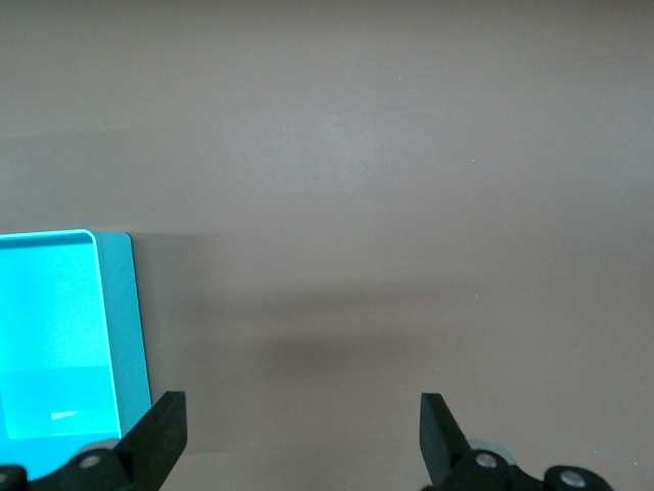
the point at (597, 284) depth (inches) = 22
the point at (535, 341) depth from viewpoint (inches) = 22
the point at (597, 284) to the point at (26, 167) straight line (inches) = 32
